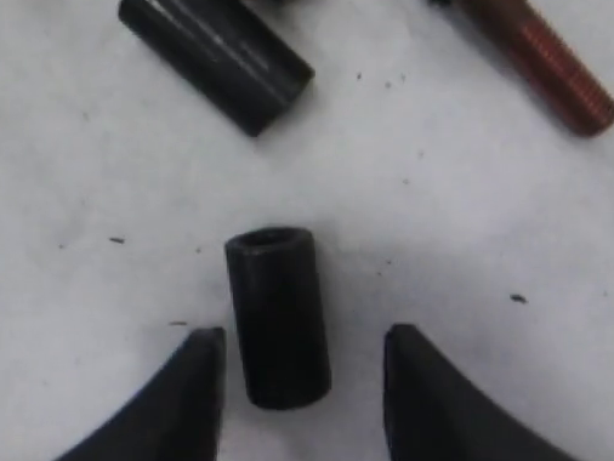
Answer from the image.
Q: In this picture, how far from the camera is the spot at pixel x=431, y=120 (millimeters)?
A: 122 millimeters
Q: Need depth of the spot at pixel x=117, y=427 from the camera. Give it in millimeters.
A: 79 millimeters
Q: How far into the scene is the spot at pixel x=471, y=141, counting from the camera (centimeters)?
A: 12.3 centimeters
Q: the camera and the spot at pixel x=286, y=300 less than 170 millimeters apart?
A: yes
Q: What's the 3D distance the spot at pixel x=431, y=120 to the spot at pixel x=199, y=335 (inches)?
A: 2.5 inches
